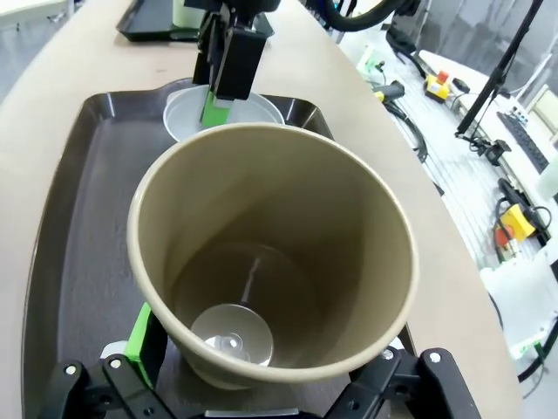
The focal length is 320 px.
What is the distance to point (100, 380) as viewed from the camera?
0.084 meters

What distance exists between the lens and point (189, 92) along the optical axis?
0.964 ft

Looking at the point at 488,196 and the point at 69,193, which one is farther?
the point at 488,196

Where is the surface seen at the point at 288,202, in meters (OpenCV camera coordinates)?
(0.007, -0.006, 0.138)

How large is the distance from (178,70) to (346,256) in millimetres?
413

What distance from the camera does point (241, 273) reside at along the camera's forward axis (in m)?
0.177

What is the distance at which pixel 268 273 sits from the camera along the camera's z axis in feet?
0.569

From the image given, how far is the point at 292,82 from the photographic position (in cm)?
46.4

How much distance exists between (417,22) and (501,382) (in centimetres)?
408.1

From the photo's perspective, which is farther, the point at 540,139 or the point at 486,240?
the point at 540,139

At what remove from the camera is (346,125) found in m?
0.425

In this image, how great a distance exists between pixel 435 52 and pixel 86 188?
163.71 inches

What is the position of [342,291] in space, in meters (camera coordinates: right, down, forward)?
(0.029, 0.032, 0.128)

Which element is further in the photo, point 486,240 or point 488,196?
point 488,196

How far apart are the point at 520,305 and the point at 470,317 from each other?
19.5 cm

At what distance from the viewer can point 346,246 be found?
0.125 metres

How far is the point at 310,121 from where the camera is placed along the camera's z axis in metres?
0.380

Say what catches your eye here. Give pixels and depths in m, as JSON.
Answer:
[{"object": "leaning tan cup", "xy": [269, 252], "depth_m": 0.167}]
